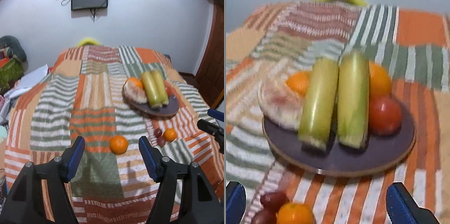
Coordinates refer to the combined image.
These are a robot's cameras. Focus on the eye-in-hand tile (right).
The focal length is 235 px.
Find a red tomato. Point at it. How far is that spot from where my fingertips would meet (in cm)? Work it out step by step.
Where the fingertips would meet: pixel (316, 192), depth ≈ 12.9 cm
Red tomato: pixel (384, 115), depth ≈ 26.4 cm
Forward = object depth - fingertip depth = 26.4 - 12.9 = 13.5 cm
Right of the fingertips ≈ 8.1 cm
Down from the fingertips ≈ -5.1 cm
Total distance = √(forward² + right² + down²) = √(13.5² + 8.1² + (-5.1)²) = 16.5 cm
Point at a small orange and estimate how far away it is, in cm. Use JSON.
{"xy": [295, 219], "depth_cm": 19.4}
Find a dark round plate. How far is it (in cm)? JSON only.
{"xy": [340, 159], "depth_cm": 25.4}
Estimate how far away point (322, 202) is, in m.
0.222
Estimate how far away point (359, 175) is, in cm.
22.1
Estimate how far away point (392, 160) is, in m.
0.232
